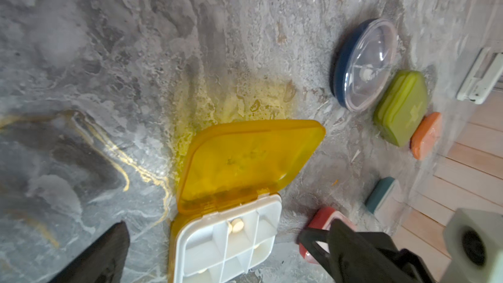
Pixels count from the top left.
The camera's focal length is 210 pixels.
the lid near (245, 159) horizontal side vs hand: right
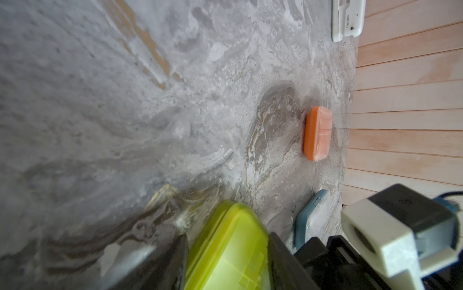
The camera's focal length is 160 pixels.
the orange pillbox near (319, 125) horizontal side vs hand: right
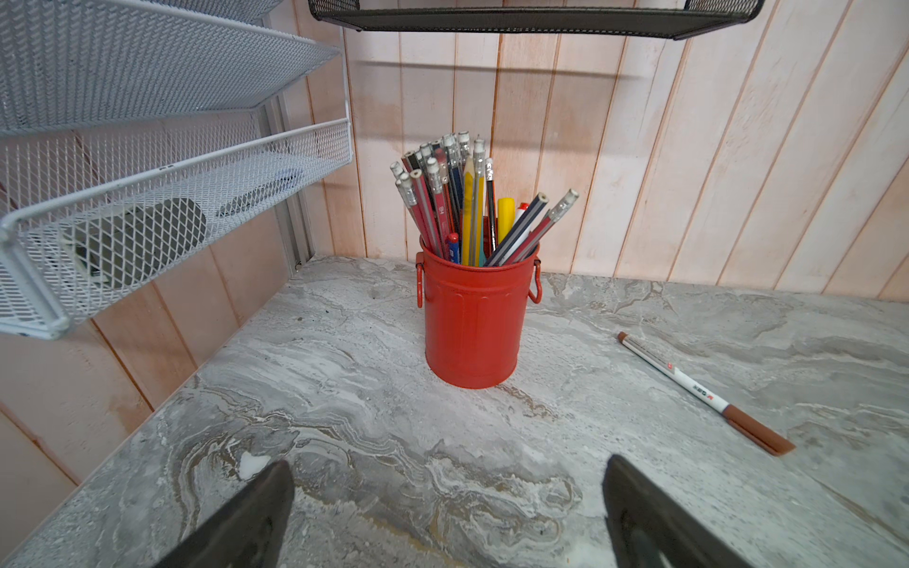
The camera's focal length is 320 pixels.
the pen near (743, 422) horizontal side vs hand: right
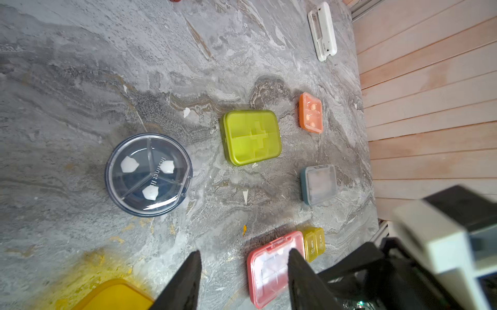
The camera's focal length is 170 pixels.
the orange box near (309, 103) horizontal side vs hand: right
